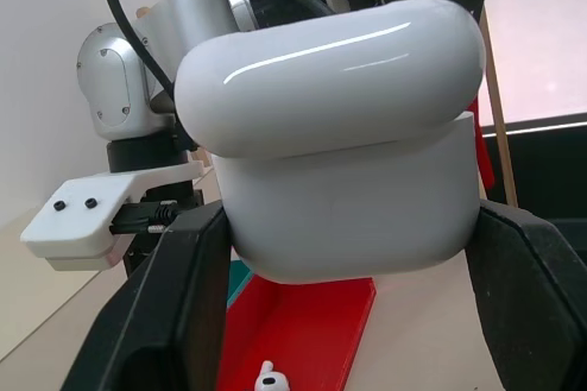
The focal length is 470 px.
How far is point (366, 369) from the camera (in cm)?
24.6
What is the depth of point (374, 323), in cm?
27.6
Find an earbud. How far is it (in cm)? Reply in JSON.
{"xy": [271, 385], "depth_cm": 24.0}
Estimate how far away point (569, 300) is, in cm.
6.2
